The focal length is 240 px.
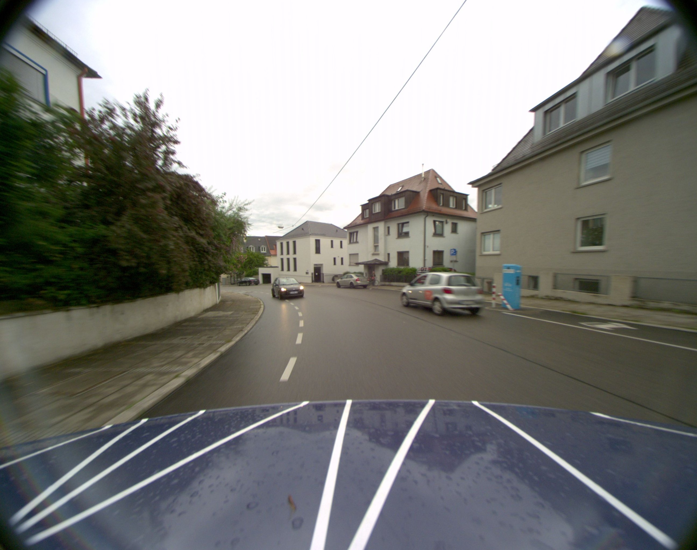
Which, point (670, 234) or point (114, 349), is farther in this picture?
point (670, 234)

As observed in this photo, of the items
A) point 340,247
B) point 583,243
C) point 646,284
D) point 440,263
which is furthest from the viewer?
point 340,247

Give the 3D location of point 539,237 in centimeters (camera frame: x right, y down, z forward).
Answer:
(1034, -219, 1331)

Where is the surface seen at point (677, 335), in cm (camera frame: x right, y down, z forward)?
(815, 144, 609)

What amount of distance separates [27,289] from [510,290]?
42.2 feet

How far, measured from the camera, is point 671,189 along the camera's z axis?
854cm

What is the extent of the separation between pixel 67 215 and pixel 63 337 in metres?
2.80

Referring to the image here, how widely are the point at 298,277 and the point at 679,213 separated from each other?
38.8 metres

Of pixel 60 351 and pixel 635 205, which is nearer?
pixel 60 351

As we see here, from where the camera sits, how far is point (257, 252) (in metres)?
53.0

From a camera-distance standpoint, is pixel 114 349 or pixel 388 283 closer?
pixel 114 349

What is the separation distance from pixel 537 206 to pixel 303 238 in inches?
1262

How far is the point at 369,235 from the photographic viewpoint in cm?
2992

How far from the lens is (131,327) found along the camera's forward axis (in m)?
5.99

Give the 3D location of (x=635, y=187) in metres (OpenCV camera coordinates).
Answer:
(11.03, -3.49, 9.47)

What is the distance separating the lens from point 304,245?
39.9 meters

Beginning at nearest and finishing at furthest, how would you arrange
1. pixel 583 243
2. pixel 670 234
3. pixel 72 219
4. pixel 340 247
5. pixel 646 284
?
pixel 72 219, pixel 670 234, pixel 646 284, pixel 583 243, pixel 340 247

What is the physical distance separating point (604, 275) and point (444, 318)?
8068 mm

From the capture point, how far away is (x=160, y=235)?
4644 millimetres

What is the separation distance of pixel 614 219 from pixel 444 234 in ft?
49.9

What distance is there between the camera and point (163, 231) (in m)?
4.87

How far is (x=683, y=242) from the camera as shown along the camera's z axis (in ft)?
27.1

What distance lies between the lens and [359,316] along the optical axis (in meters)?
9.33
